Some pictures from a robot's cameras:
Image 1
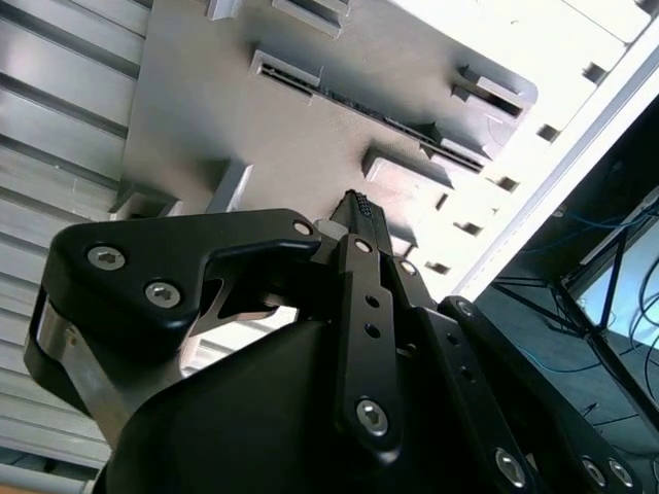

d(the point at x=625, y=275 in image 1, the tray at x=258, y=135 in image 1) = 1348 millimetres
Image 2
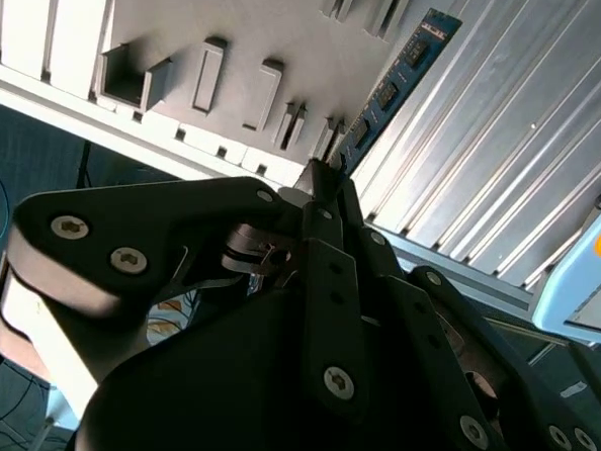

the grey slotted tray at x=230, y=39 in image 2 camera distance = 304 millimetres
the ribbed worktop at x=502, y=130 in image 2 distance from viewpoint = 344 millimetres
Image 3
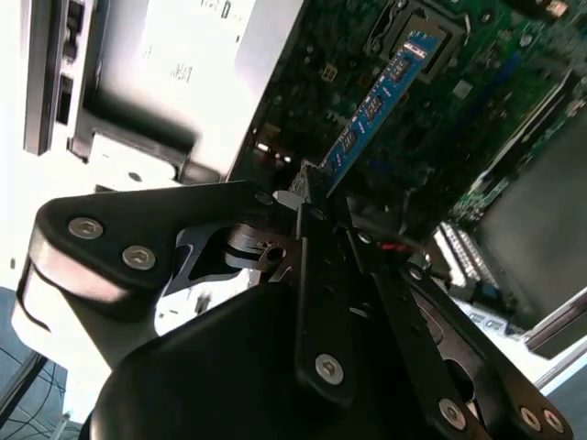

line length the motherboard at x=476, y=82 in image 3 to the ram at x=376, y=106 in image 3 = 215 millimetres
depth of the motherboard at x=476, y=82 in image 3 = 307 millimetres
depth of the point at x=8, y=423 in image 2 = 2029 millimetres
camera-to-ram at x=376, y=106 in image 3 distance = 146 millimetres
